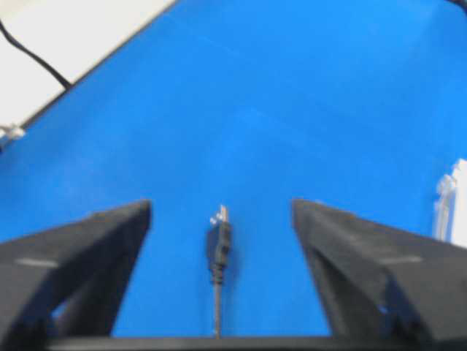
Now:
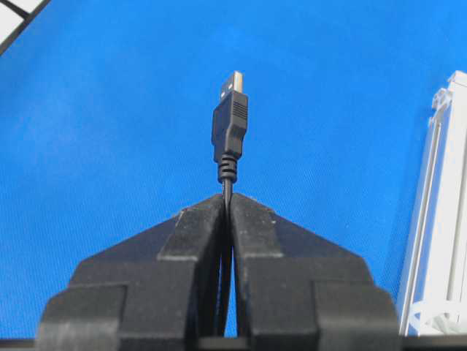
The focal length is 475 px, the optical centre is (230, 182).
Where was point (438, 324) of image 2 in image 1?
out of view
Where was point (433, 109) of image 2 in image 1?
[438, 194]
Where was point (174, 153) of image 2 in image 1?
[192, 216]
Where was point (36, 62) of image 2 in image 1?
[71, 124]
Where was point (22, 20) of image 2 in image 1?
[62, 87]
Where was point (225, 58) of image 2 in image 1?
[245, 134]
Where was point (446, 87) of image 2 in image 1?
[450, 174]
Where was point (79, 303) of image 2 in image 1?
on the gripper
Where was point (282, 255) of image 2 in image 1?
on the gripper
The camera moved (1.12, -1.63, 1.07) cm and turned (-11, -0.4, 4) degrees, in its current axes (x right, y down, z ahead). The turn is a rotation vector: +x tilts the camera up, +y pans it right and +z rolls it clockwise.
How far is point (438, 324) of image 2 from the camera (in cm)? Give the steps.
Match in image 1: out of view, so can't triangulate
Depth ≈ 21.2 cm
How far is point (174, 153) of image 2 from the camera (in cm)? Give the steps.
Match in image 1: (192, 216)
Lens distortion: small
Corrected for the turn = (192, 216) rotated by (11, 0.4, -4) degrees = (194, 127)
Disparity in y = 127 - 153 = -26 px
Pixels from centre = 127 - 182 = -55 px
Depth = (focal length · move down - pixels from centre · move ahead) / disparity = (475 · (-1.63) - (-55) · 1.07) / (-26) = (-774.25 - (-58.85)) / (-26) = -715.4 / (-26) = 27.5 cm
